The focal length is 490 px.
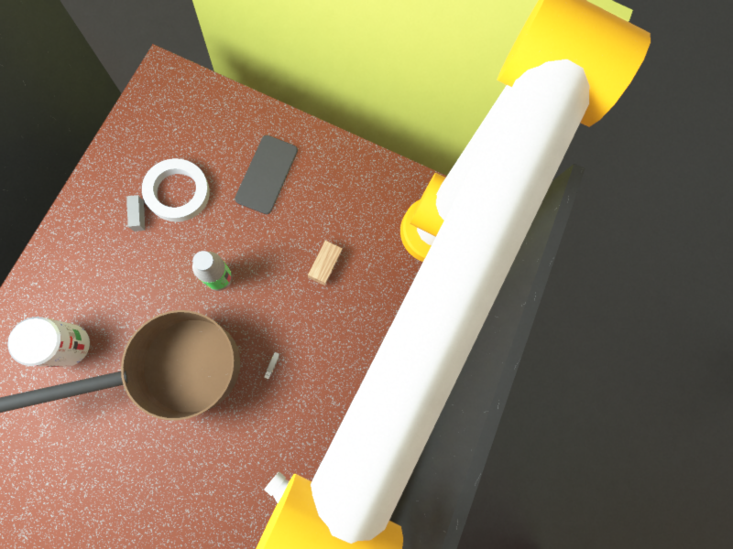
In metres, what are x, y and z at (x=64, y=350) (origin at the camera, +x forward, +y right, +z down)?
(0.762, -0.469, 0.119)

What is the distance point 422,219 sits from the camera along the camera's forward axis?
2.654 ft

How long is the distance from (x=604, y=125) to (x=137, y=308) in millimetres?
1991

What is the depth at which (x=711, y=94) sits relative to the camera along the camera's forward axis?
2182 mm

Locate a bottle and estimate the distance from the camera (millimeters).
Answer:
(212, 270), 783 millimeters

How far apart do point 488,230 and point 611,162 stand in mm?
1918

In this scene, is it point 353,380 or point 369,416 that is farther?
point 353,380

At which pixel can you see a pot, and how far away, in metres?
(161, 369), 0.849 metres

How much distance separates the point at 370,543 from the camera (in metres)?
0.40

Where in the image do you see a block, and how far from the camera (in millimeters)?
(136, 213), 872 millimeters

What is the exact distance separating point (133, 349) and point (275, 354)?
9.02 inches

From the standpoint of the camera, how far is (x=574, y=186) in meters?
0.80

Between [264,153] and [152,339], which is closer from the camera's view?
[152,339]

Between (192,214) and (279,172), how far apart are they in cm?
18.0

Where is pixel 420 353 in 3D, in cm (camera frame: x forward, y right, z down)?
(41.0, 4.5, 6.6)

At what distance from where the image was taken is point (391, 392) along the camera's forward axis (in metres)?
0.41

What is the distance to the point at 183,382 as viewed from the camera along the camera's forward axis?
2.785 ft

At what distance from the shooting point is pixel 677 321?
194.0cm

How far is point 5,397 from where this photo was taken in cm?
70.8

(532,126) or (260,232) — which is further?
(260,232)
